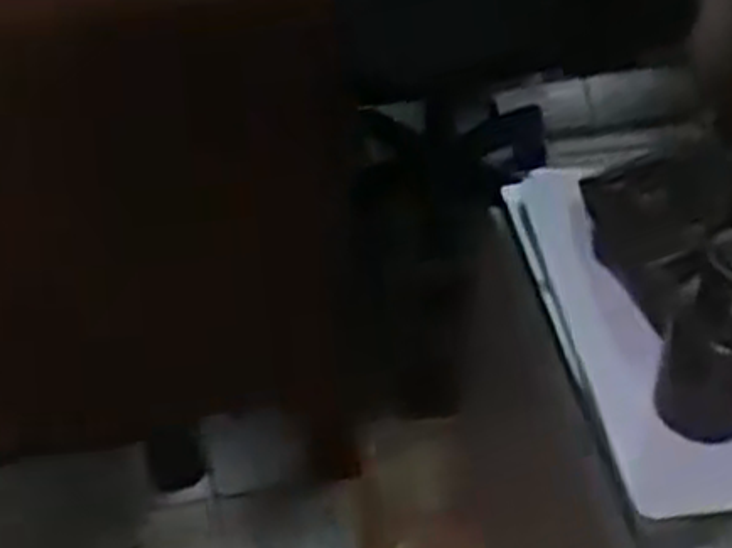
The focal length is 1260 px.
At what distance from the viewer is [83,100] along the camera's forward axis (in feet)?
4.379

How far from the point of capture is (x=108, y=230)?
156.1 centimetres

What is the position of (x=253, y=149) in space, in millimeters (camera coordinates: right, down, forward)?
(-133, -150, 1565)

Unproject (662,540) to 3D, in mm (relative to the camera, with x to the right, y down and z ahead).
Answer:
(117, 105, 487)

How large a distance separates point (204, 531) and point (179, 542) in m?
0.033

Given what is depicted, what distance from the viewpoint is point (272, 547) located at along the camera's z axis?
146.6 centimetres

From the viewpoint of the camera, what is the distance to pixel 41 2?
1.183 meters

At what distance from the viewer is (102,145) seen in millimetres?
1428

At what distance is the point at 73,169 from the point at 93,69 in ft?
0.557

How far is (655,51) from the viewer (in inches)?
66.98

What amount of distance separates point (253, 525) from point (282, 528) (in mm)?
35

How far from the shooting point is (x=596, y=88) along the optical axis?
194.3 cm

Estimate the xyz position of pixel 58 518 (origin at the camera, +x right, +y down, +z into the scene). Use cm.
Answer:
(-34.7, 27.9, 147.4)

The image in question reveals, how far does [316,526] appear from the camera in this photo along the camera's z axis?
1.489m

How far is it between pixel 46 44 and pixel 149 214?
1.129 feet

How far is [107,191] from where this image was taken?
4.901 ft
